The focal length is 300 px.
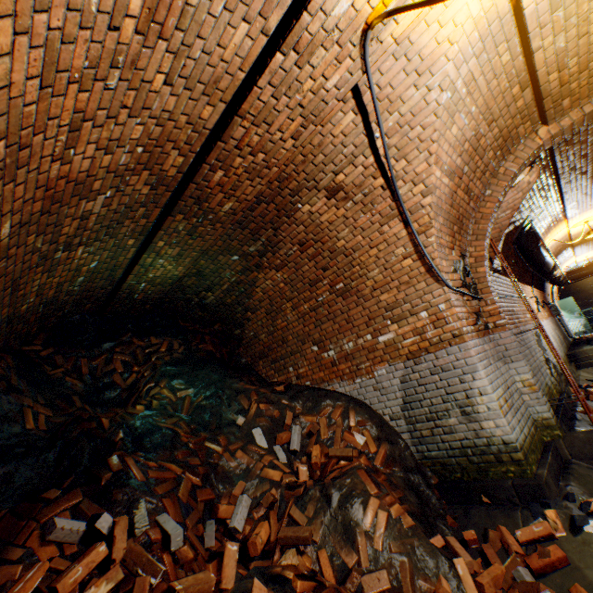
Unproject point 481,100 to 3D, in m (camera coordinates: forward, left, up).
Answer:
(3.34, -2.08, 2.21)

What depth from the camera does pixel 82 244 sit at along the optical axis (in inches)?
135

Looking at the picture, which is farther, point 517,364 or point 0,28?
point 517,364

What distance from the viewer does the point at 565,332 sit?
13930 mm

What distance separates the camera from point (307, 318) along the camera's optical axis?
536 centimetres

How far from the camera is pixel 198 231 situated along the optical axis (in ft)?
13.6

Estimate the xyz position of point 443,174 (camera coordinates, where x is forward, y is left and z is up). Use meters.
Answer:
(3.66, -1.81, 1.50)

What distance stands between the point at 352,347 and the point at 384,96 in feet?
11.2

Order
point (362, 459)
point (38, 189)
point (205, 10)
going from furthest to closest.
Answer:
point (362, 459) → point (38, 189) → point (205, 10)

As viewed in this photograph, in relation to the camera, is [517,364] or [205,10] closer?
[205,10]

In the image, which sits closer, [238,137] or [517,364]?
[238,137]

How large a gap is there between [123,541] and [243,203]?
11.5ft

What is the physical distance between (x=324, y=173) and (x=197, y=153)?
1513mm

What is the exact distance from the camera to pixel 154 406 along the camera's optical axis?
14.1 feet

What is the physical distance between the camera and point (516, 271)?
27.0 ft

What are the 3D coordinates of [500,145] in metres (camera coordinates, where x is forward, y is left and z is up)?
(4.20, -2.90, 2.15)

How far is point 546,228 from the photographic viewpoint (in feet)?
28.3

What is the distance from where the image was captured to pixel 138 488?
8.59 feet

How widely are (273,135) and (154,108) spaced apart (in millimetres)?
1137

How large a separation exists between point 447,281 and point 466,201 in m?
1.40

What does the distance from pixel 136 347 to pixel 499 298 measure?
7319 mm

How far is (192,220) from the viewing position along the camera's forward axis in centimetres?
388

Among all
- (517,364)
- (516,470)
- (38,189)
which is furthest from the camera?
(517,364)
